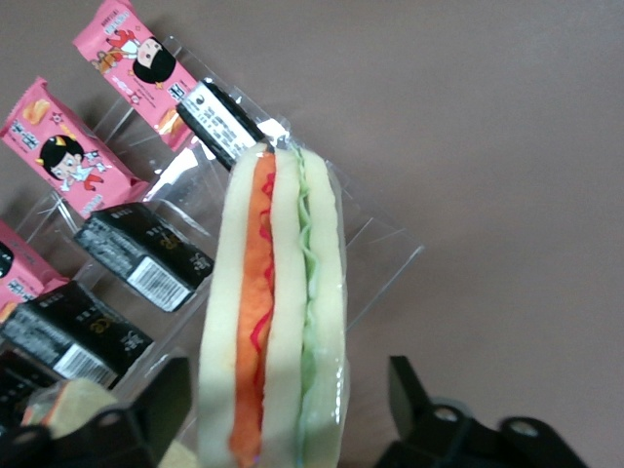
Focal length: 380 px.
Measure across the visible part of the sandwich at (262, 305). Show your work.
True size ≈ 5.3 cm
Opposite edges: (208, 305), (345, 305)
Apparent size = 345 − 208 = 137 px
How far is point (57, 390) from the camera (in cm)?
21.3
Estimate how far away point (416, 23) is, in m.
0.34
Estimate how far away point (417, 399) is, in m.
0.11
